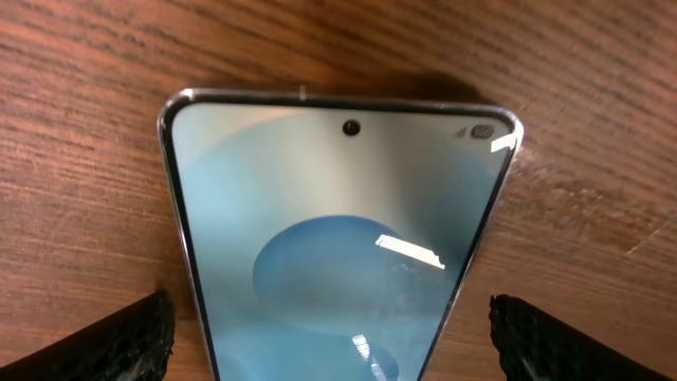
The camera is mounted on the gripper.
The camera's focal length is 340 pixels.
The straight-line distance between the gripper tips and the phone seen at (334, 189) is 39 millimetres.
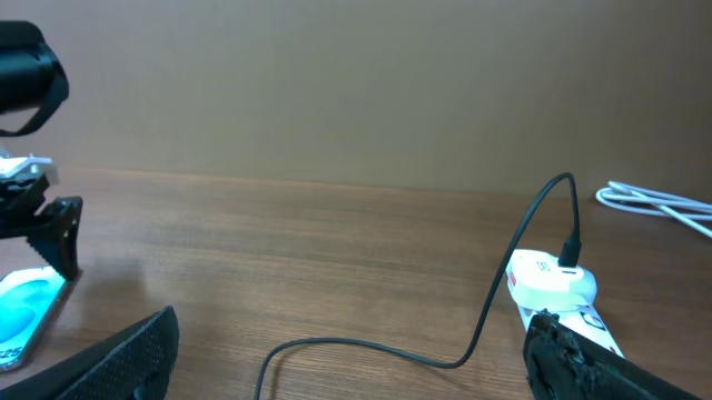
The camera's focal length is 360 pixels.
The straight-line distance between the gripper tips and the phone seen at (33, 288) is 433 millimetres.
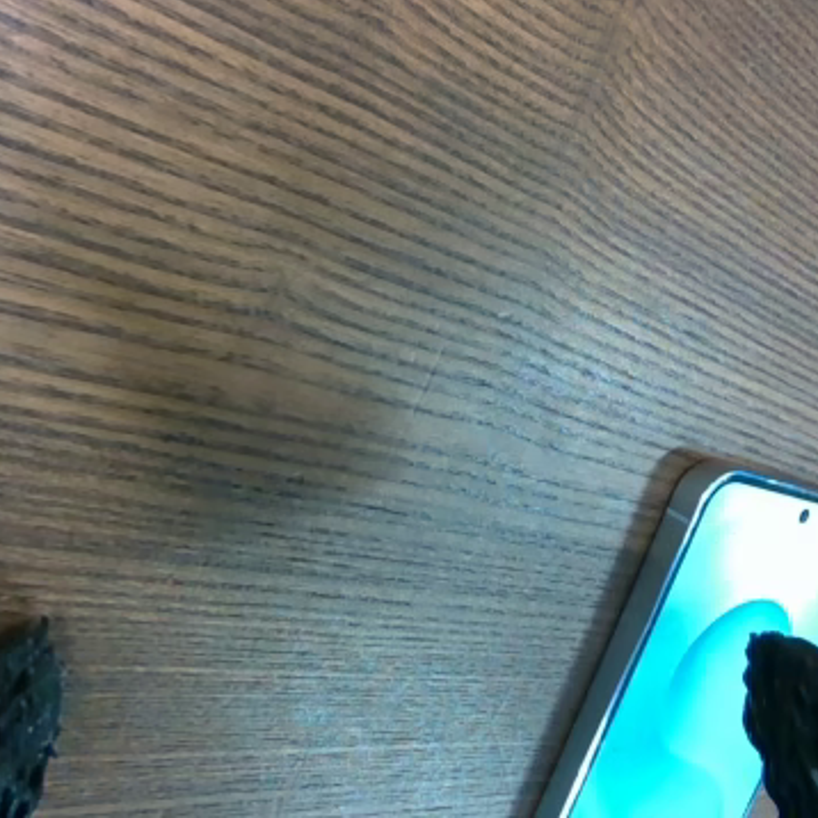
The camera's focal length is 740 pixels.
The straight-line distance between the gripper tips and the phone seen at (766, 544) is 97 millimetres.
